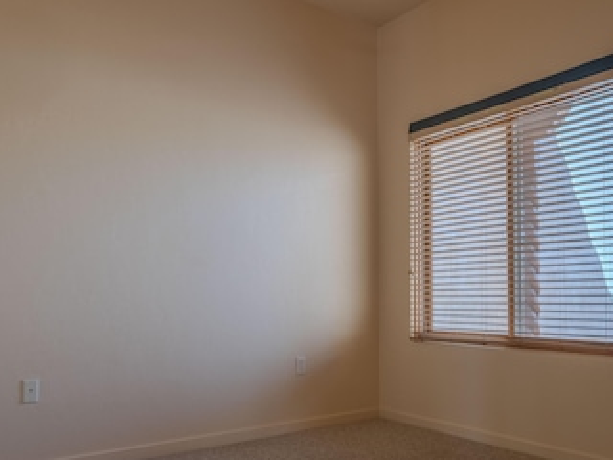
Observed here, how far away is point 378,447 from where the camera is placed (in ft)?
10.4

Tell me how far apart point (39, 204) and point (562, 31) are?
2.84m

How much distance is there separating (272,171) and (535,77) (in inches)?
63.2

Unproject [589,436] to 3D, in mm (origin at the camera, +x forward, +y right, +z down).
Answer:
(2800, 1439, 1055)

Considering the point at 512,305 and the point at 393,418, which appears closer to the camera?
the point at 512,305

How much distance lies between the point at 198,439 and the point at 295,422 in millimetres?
686

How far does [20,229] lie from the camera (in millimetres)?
2731

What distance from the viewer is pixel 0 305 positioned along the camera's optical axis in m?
2.64

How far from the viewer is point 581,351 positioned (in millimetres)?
2885

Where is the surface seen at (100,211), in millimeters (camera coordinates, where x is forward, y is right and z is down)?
(2979, -1086, -86)

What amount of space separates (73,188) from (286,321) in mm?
1493

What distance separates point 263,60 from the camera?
3707mm

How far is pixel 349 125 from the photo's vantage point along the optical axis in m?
4.08

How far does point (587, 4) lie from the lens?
303cm

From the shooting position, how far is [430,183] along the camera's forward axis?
383 centimetres

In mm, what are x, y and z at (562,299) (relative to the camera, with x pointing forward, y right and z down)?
(3019, 1371, 385)

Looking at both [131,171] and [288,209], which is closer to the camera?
[131,171]

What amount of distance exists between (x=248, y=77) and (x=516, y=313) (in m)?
2.16

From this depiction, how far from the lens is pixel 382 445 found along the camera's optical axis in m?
3.21

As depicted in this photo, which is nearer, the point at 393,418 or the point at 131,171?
the point at 131,171

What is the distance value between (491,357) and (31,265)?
2.58m
